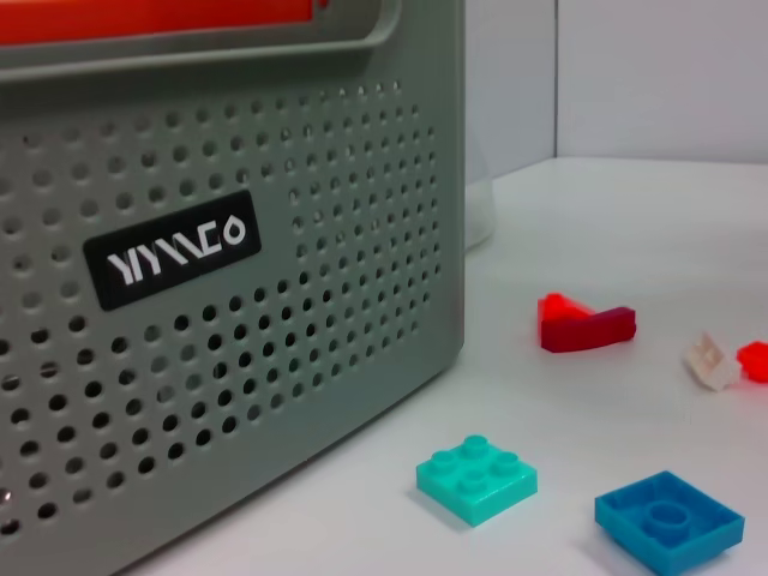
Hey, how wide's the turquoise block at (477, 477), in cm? ~3.4 cm
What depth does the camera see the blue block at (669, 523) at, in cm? ~22.9 cm
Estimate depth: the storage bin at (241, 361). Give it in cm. ~25.2 cm
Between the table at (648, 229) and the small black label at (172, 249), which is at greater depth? The table
